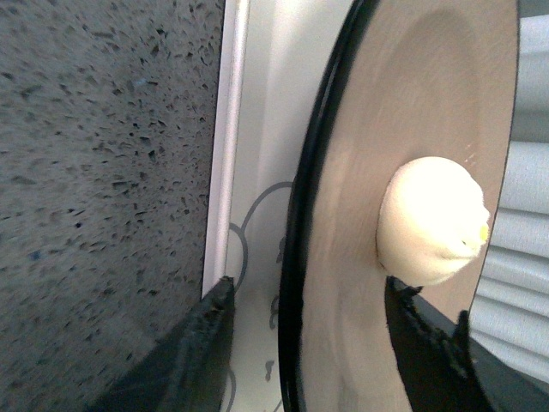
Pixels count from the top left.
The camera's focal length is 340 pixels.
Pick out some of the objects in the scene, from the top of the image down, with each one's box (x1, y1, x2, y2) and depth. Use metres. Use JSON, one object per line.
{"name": "white patterned tray", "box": [204, 0, 351, 412], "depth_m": 0.123}
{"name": "white ribbed panel", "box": [471, 15, 549, 383], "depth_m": 0.317}
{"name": "cream-colored bun", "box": [377, 157, 490, 287], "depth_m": 0.133}

